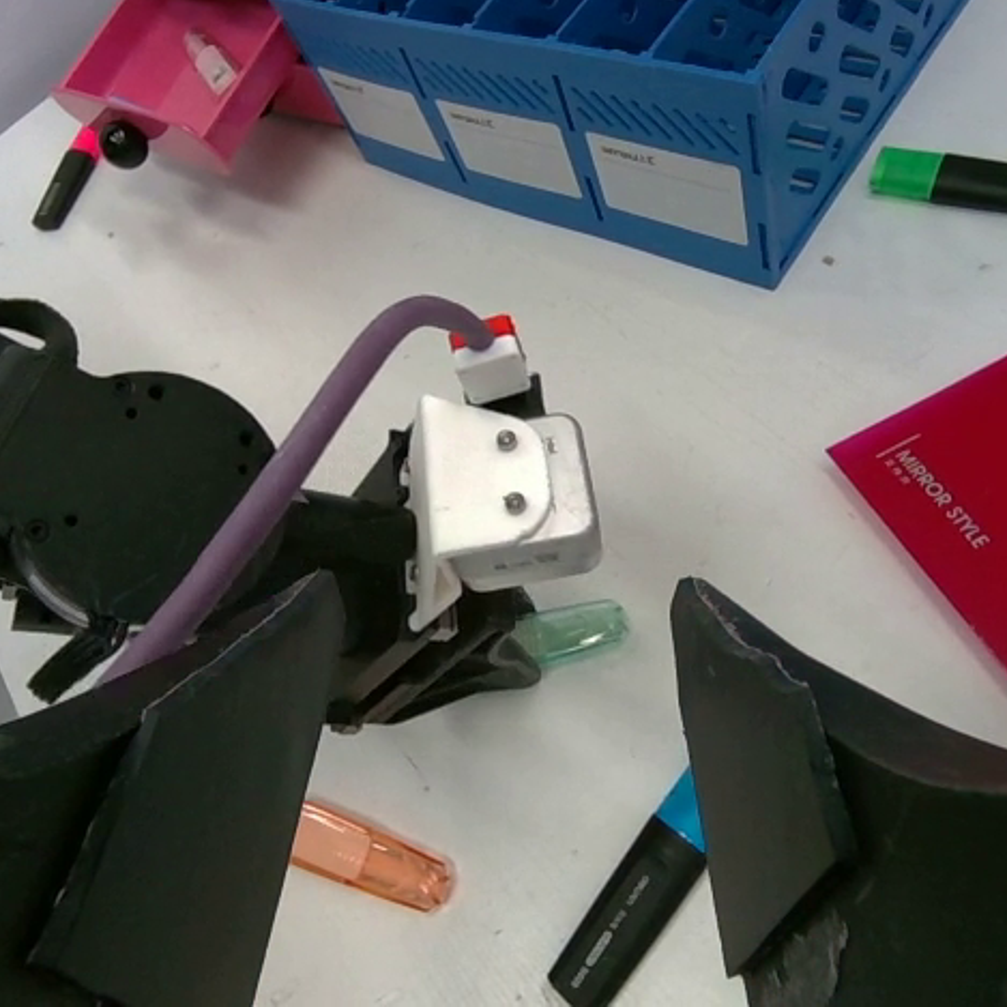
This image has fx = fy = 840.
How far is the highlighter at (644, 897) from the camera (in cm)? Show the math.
Actual size ≈ 2.6 cm
Edges: (613, 876), (671, 916)
Apparent size = √((671 − 613)² + (916 − 876)²) = 70 px
Depth = focal length × actual size / apparent size = 840 × 2.6 / 70 = 31.2 cm
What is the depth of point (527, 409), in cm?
24.4
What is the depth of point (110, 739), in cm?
7.7
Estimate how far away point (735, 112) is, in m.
0.352
